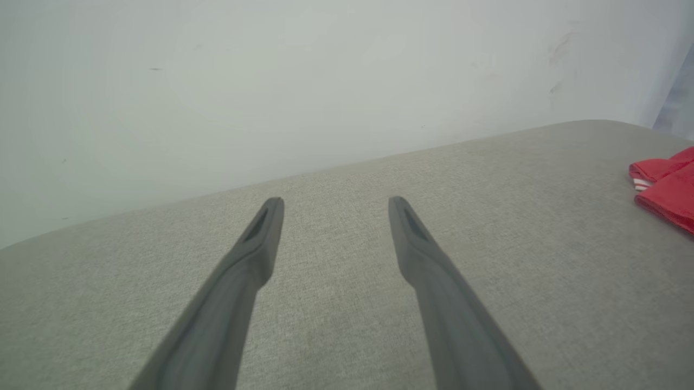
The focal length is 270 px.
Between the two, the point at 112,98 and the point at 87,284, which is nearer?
the point at 87,284

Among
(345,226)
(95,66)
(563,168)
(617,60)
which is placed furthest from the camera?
(617,60)

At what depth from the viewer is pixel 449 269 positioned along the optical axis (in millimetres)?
70

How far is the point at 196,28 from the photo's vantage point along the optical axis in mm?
406

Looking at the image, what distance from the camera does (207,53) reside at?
1.395 feet

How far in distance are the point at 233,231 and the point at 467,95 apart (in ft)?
1.818

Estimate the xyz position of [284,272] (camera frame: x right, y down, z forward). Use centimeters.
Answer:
(-5.2, 7.2, 22.0)

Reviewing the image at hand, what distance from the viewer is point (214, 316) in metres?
0.063

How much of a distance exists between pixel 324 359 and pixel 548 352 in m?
0.134

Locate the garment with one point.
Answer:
(669, 190)

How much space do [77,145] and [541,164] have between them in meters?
0.727

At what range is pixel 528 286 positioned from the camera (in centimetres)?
18.7

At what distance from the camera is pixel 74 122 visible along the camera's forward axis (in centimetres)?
42.0

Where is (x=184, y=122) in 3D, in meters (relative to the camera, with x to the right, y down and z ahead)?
(-0.288, -0.112, 0.463)

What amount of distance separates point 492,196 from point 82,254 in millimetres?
451

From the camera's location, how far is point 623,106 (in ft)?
2.404

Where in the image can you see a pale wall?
[325, 81]

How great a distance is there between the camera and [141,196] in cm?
50.3

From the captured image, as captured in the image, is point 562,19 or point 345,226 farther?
point 562,19
